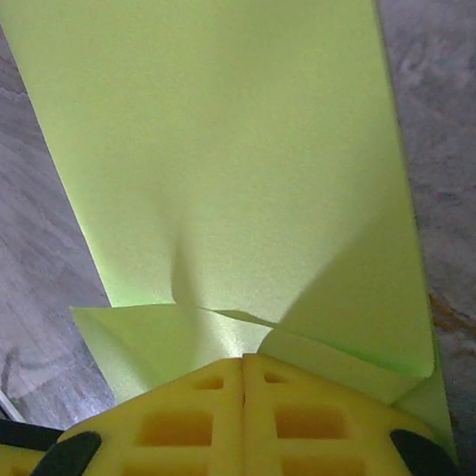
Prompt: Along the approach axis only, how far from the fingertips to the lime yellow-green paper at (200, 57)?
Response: It's 0.3 in.

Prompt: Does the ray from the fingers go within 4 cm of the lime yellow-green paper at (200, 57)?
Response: no

